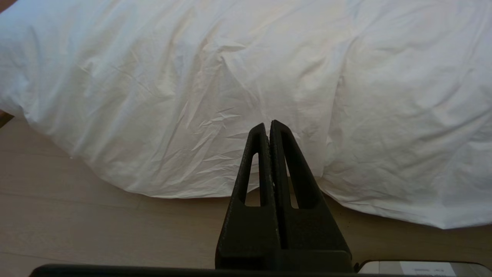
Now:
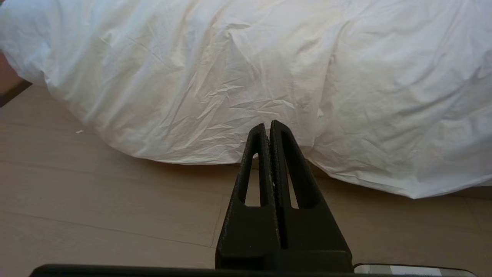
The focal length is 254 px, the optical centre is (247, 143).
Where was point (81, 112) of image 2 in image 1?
[67, 146]
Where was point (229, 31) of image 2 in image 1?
[221, 55]
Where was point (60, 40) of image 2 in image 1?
[38, 71]
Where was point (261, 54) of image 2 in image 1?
[259, 79]
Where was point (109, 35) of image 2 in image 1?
[90, 64]
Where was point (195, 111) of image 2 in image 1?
[189, 143]
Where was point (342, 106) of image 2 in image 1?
[354, 133]
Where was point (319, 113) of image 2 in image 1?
[328, 140]
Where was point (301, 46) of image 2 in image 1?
[304, 69]
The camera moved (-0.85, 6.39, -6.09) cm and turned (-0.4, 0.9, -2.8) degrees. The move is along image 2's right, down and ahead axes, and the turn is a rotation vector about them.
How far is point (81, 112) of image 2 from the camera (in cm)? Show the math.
In image 1: (67, 146)
Lens distortion: small
Without the rotation = (67, 146) rotated by (0.4, -0.9, 2.8) degrees = (61, 135)
Parallax in y = 135 - 112 = 23 px
Pixels from centre = 135 - 143 = -8 px
Depth = (focal length * move down - pixels from centre * move ahead) / parallax = (254 * 6.39 - (-8) * (-6.09)) / 23 = (1623.06 - 48.72) / 23 = 1574.34 / 23 = 68.4 cm
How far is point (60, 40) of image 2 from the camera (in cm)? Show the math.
In image 1: (38, 71)
Lens distortion: small
Without the rotation = (38, 71) rotated by (0.4, -0.9, 2.8) degrees = (35, 58)
Parallax in x = 35 - 60 = -25 px
Pixels from centre = 35 - 247 = -212 px
Depth = (focal length * move right - pixels from centre * move ahead) / parallax = (254 * (-0.85) - (-212) * (-6.09)) / (-25) = (-215.9 - 1291.08) / (-25) = -1506.98 / (-25) = 60.3 cm
